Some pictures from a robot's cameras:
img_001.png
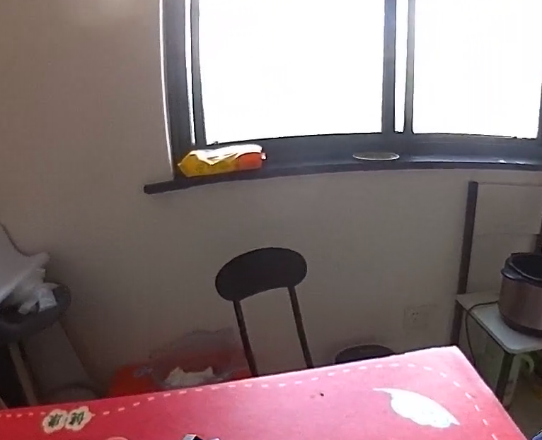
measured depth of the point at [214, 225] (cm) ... 134
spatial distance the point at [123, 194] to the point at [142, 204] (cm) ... 7
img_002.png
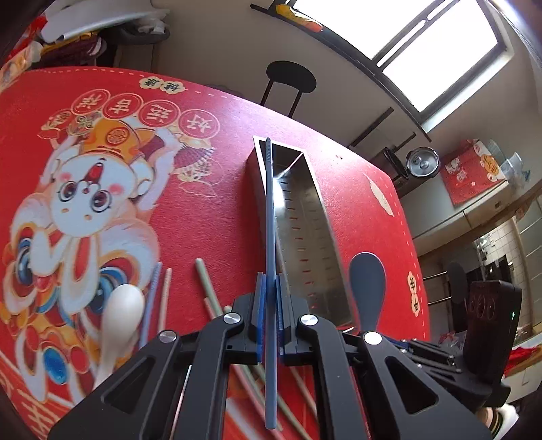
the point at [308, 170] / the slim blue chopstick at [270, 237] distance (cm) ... 21
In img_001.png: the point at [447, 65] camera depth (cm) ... 141
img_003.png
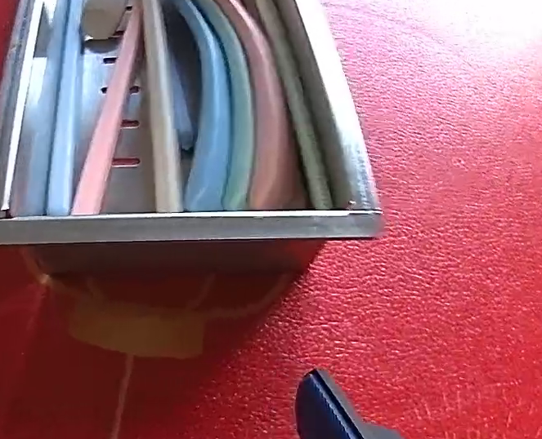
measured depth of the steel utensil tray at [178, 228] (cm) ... 11
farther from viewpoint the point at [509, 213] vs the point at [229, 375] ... point at [509, 213]
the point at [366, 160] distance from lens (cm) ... 13
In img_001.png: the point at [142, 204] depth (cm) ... 131
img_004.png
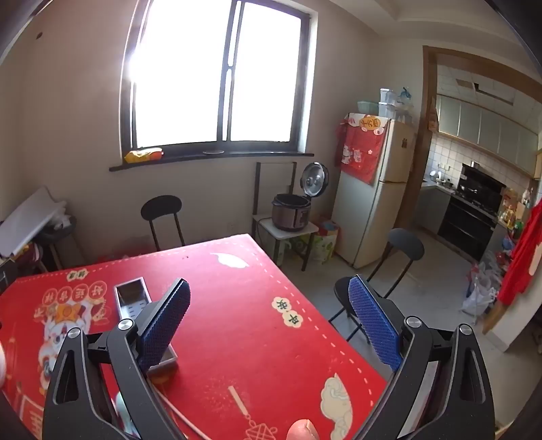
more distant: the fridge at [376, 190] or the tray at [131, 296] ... fridge
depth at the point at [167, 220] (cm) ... 135
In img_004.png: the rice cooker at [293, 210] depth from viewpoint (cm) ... 140
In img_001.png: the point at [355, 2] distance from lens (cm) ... 131
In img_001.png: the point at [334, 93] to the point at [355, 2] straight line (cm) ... 33
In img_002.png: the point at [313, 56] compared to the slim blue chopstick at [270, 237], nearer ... slim blue chopstick at [270, 237]
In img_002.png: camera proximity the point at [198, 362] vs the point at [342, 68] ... point at [198, 362]
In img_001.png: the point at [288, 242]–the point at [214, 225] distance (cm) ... 24
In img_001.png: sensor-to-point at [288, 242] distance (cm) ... 138
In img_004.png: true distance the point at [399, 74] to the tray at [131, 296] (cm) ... 251
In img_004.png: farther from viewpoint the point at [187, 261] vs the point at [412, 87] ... point at [412, 87]
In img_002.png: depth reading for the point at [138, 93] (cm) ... 26
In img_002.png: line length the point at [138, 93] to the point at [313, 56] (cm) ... 95
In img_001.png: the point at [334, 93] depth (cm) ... 141
